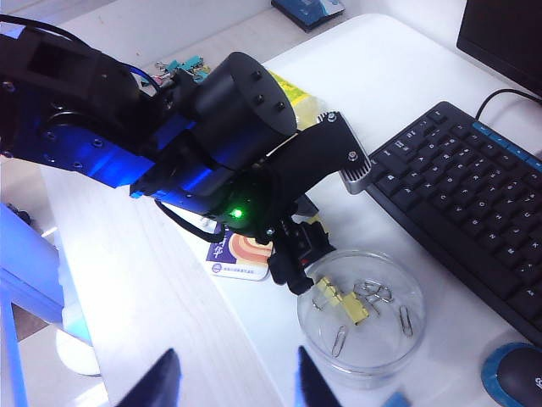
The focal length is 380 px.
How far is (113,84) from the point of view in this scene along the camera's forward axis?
0.230 meters

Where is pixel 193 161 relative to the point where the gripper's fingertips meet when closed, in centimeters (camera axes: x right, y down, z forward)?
(-4.2, -6.2, 14.1)

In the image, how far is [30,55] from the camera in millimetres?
203

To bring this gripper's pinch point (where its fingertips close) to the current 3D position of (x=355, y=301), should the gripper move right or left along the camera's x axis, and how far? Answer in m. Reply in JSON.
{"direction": "right", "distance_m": 0.081}

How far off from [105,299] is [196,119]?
1.089 ft

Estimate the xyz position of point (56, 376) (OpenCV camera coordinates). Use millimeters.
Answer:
(-725, 574, 1275)

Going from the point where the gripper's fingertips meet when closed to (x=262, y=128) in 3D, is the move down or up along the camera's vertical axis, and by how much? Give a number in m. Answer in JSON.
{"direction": "up", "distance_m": 0.080}

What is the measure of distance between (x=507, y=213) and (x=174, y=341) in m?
0.365

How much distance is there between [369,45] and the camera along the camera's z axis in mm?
588

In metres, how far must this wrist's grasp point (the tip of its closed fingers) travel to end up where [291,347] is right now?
0.272

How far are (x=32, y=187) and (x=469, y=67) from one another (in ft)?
5.966

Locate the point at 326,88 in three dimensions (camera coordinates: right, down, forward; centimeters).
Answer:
(7.2, -16.1, 54.5)

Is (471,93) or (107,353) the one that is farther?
(471,93)

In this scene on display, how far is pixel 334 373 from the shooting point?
0.331m

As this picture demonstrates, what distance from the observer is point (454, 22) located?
20.80 inches

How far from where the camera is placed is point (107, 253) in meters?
0.503

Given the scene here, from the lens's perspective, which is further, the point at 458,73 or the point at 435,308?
the point at 458,73

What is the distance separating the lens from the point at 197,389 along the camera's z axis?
1.297 feet

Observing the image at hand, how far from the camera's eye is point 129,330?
44.0cm

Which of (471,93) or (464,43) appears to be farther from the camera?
(471,93)

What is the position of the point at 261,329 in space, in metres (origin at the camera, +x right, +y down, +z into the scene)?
(-0.014, 0.120, 0.363)

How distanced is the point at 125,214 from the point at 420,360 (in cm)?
40.8

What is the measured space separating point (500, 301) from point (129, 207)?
456 mm

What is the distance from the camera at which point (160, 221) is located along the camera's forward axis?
0.522m

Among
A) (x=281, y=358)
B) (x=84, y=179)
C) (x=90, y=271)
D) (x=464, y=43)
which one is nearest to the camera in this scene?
(x=281, y=358)

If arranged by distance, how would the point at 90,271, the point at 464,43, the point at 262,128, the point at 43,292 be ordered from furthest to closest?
the point at 43,292
the point at 90,271
the point at 464,43
the point at 262,128

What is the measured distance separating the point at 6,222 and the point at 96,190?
55.9 centimetres
